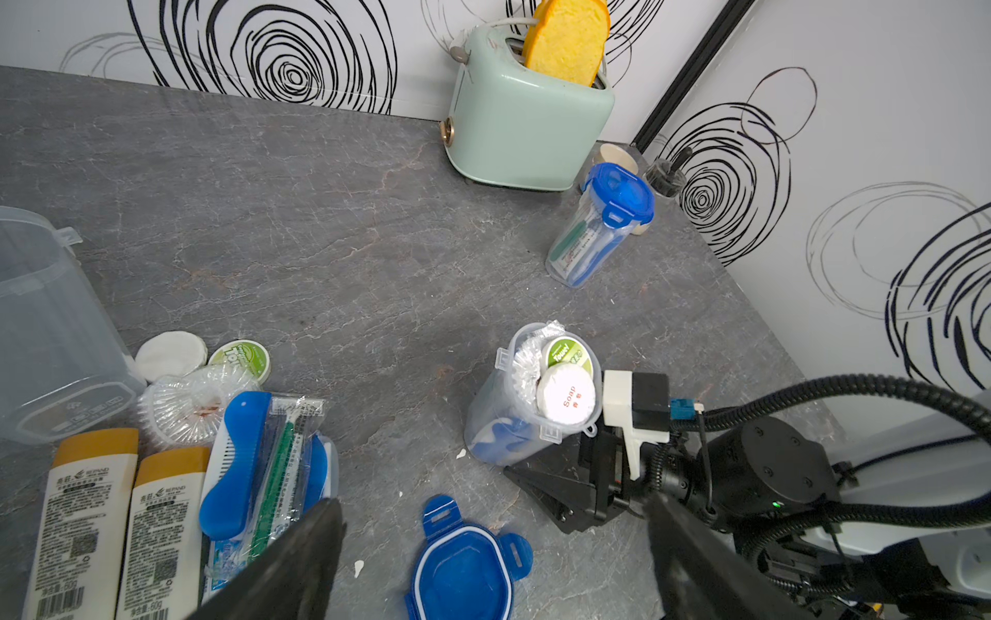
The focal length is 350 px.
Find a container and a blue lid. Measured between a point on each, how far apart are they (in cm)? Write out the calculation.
Container: pixel (91, 386), depth ≈ 22.8 cm
Blue lid: pixel (624, 195), depth ≈ 40.6 cm
Gap in the image plane ≈ 45.6 cm
Depth gap = 40.6 - 22.8 = 17.8 cm
Straight-line distance = sqrt(gap in the image plane^2 + depth gap^2) = sqrt(45.6^2 + 17.8^2) = 49.0 cm
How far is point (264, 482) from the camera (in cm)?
25.7
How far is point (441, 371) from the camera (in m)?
0.374
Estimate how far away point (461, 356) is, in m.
0.392
